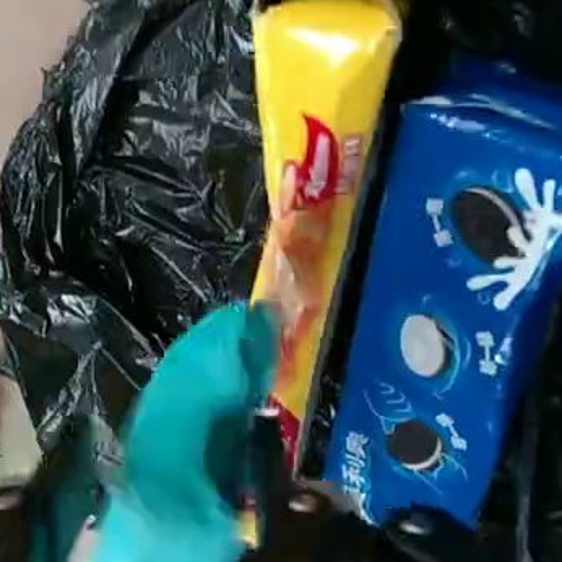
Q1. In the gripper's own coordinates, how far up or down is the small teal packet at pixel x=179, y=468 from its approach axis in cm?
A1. Down by 0.2 centimetres.

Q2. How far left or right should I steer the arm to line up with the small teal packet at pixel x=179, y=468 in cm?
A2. Right by 0.2 centimetres.

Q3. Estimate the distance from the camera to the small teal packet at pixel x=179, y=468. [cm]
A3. 14.9 centimetres.

